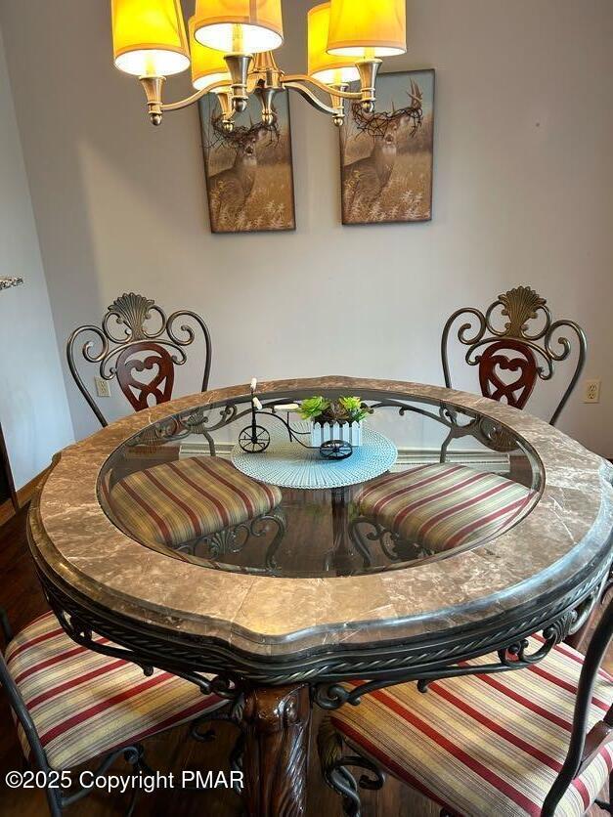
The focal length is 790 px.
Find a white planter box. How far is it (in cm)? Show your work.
Location: (335, 433)
Edge pixels: (311, 433), (361, 433)
Size in pixels = 361 − 311 = 50 px
Actual size ≈ 11.4 cm
Depth = focal length × actual size ÷ size in pixels = 790 × 11.4 ÷ 50 = 180.1 cm
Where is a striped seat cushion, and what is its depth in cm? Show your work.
Location: (92, 695)
Edge pixels: (10, 671), (221, 705)
Size in pixels = √((221 − 10)² + (705 − 671)²) = 214 px
Actual size ≈ 39.6 cm
Depth = focal length × actual size ÷ size in pixels = 790 × 39.6 ÷ 214 = 146.2 cm
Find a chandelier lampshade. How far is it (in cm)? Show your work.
Location: (206, 64)
Edge pixels: (190, 18), (215, 89)
Size in pixels = √((215 − 190)² + (89 − 18)²) = 75 px
Actual size ≈ 16.7 cm
Depth = focal length × actual size ÷ size in pixels = 790 × 16.7 ÷ 75 = 175.9 cm
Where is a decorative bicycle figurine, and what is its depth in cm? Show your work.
Location: (262, 434)
Edge pixels: (251, 420), (351, 453)
Size in pixels = √((351 − 251)² + (453 − 420)²) = 105 px
Actual size ≈ 25.3 cm
Depth = focal length × actual size ÷ size in pixels = 790 × 25.3 ÷ 105 = 190.4 cm
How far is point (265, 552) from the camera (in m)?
1.450
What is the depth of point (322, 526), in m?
1.526
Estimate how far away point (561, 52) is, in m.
2.566
